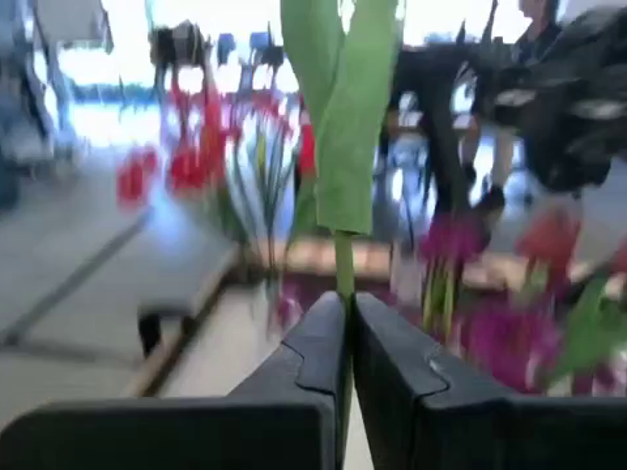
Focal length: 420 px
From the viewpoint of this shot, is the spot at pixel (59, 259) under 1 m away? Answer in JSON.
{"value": false}
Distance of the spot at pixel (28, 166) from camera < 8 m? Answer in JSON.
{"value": true}
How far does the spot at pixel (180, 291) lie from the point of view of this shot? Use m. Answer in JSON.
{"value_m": 2.3}
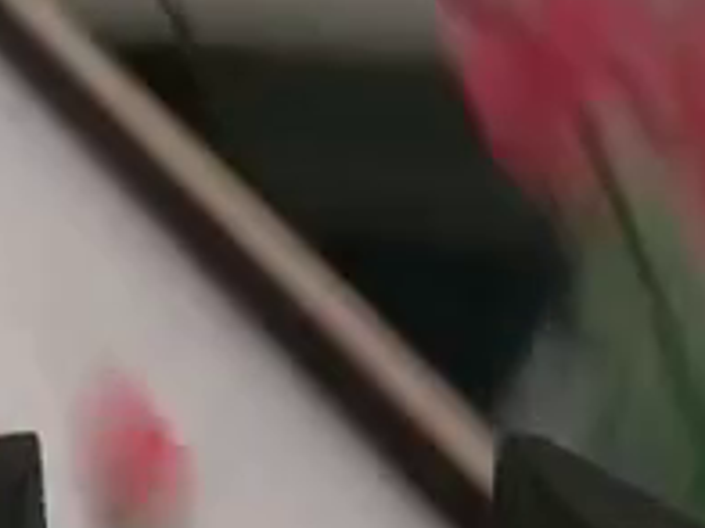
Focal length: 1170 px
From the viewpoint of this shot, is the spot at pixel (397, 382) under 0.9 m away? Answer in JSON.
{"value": true}
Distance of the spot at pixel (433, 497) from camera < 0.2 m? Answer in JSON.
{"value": false}
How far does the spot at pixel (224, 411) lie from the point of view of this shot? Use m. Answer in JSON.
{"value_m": 0.5}
